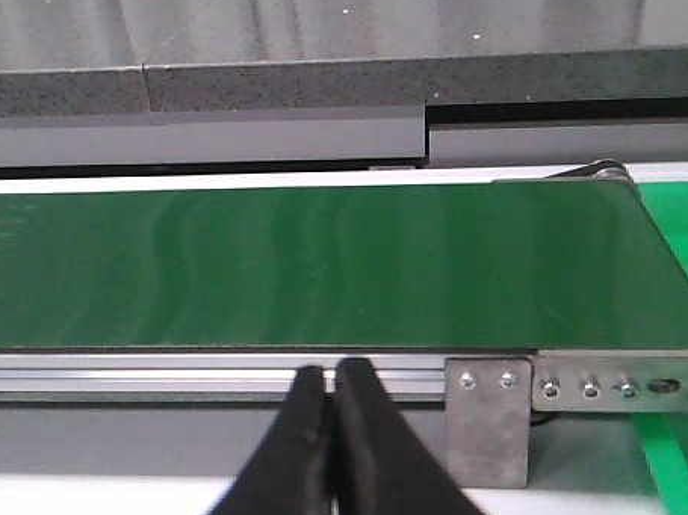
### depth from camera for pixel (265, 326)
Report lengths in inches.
That's 12.8 in.

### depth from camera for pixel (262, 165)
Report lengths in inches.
That's 24.7 in.

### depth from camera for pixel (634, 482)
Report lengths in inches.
That's 13.0 in.

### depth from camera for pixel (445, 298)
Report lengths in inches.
That's 13.1 in.

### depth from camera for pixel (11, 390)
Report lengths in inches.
That's 13.1 in.

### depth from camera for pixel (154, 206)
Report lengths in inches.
That's 16.9 in.

